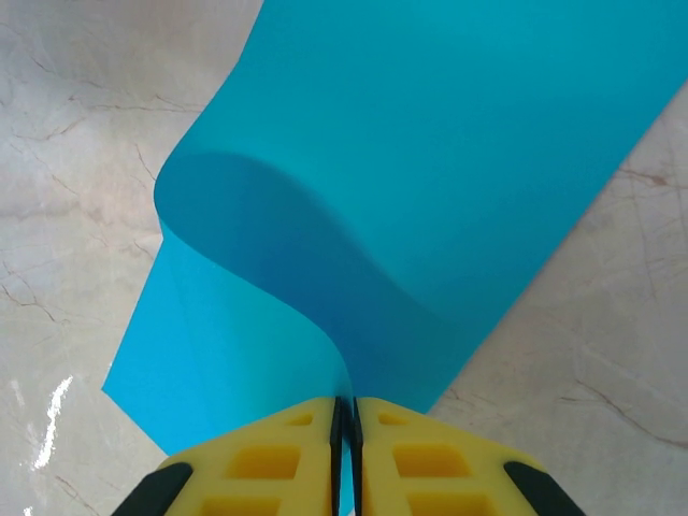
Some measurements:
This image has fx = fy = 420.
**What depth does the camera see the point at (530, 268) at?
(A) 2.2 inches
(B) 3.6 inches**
(B)

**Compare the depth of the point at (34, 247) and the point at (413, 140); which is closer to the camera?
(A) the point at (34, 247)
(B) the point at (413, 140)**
(B)

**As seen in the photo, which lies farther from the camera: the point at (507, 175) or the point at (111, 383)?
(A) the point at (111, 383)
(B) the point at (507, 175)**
(A)

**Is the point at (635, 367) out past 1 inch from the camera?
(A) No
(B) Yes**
(B)

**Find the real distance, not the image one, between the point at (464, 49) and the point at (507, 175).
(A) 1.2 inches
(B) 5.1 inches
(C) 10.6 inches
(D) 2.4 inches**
(A)

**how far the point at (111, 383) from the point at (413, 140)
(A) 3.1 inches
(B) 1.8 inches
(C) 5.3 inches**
(C)

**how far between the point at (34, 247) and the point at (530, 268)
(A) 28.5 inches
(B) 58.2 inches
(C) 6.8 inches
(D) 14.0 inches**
(C)

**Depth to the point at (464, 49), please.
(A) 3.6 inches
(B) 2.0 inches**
(A)

